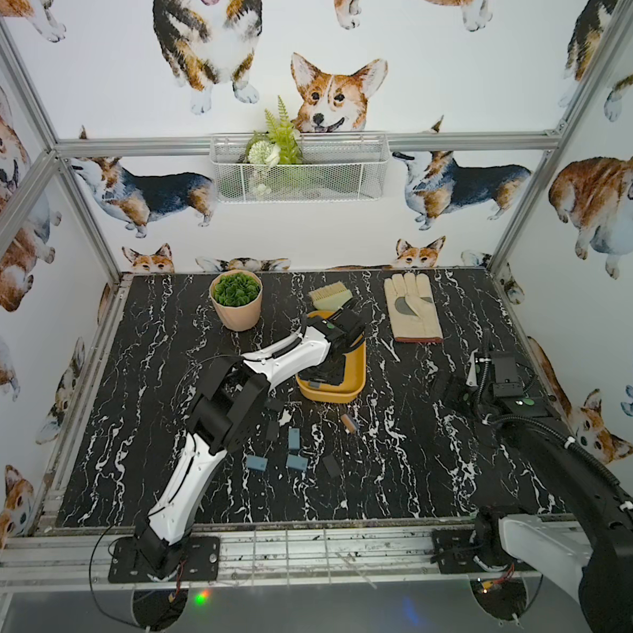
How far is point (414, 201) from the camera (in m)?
1.10
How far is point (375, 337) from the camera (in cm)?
108.8
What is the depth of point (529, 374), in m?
1.01
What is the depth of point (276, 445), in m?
0.90
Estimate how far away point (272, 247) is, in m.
1.23
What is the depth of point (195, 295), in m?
1.19
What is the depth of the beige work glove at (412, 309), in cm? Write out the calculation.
True span ≈ 12.9 cm
Opposite edges: (390, 313), (434, 305)
Apparent span = √((434 − 390)² + (313 − 305)²) = 45 px
Focal length ≈ 400 px
Depth = focal length × true span / apparent span = 400 × 12.9 / 45 = 114.7 cm
